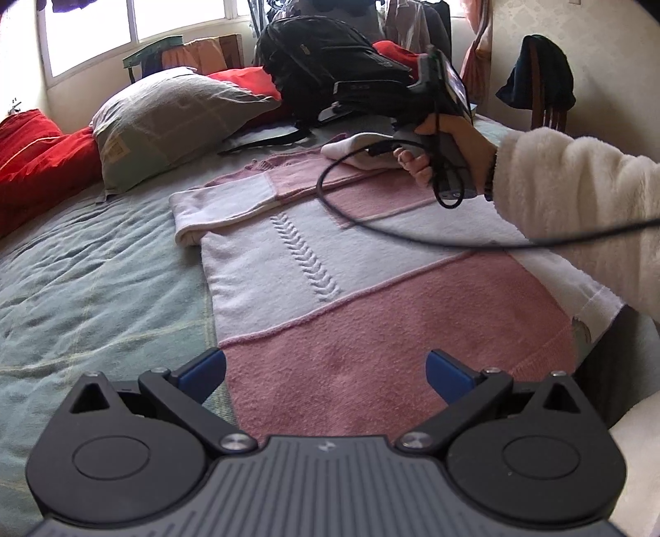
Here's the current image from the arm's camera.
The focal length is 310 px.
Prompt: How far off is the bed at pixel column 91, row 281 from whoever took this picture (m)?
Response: That's 0.307 meters.

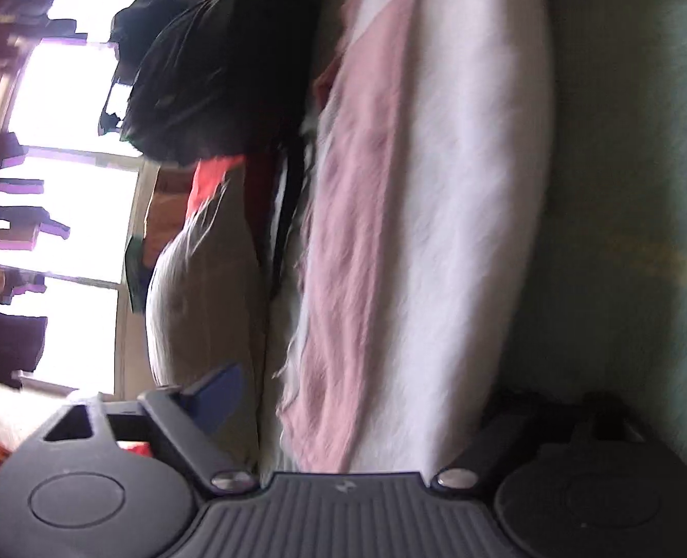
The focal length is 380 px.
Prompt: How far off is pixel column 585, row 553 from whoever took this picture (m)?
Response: That's 0.036 meters.

